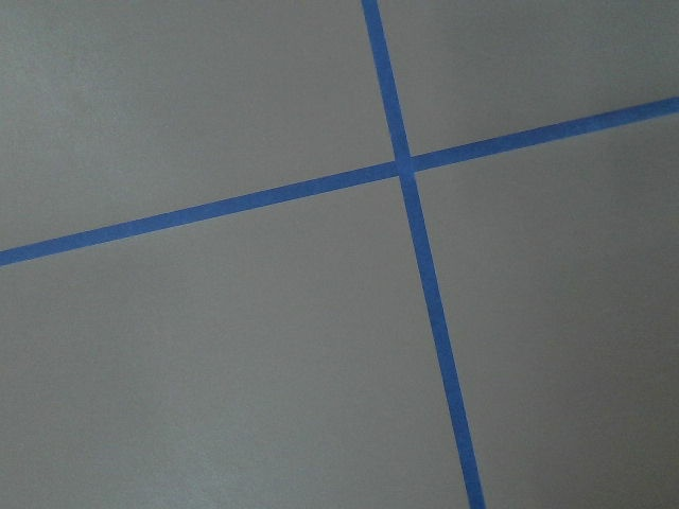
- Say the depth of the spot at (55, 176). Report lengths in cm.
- 34 cm
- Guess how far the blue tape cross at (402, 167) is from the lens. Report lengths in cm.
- 32 cm
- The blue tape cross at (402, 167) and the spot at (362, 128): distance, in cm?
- 4 cm
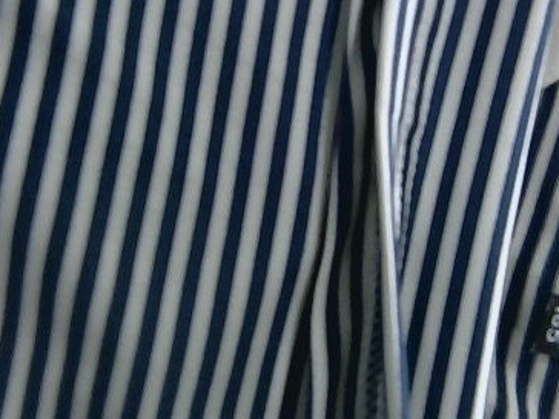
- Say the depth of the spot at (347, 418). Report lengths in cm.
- 14 cm
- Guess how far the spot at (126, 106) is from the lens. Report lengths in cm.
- 13 cm
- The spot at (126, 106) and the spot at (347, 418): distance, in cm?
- 7 cm
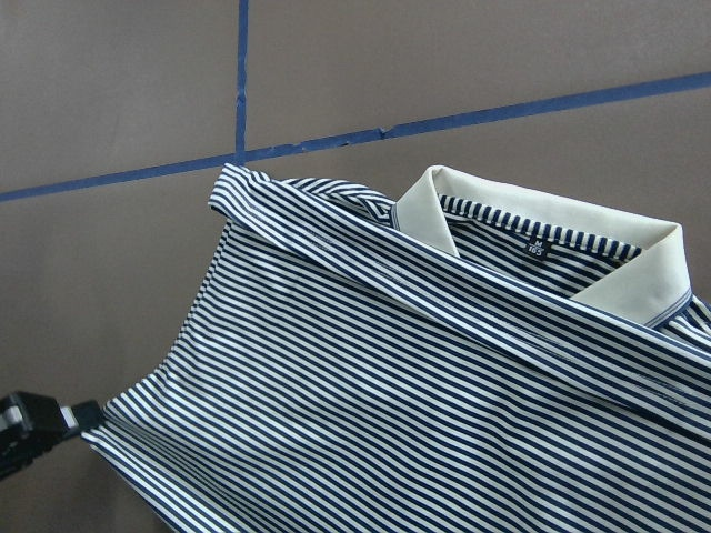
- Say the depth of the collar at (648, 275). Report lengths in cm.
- 28 cm
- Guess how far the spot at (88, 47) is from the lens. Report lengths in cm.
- 53 cm
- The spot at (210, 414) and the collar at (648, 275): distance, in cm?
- 28 cm
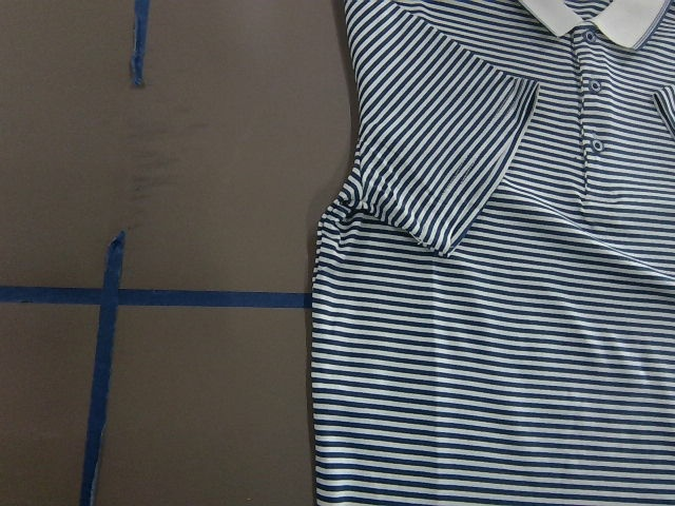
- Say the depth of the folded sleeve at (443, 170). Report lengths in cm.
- 36 cm
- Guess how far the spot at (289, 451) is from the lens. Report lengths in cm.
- 30 cm
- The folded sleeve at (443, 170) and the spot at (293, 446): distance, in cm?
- 21 cm
